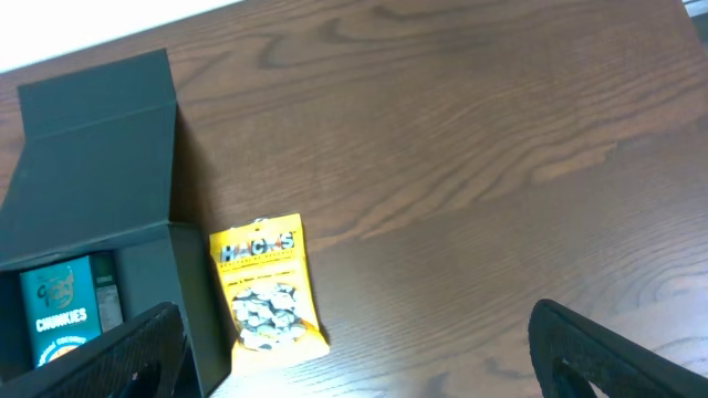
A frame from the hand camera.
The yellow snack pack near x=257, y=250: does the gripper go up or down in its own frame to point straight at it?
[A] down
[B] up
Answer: [A]
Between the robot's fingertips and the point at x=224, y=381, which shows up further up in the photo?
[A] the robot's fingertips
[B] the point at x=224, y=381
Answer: [A]
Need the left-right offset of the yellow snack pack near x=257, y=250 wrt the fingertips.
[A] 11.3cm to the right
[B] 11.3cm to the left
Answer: [B]
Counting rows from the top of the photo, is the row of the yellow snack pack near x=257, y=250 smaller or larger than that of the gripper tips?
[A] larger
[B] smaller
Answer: [B]
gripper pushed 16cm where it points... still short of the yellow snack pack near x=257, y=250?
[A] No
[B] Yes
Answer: [B]
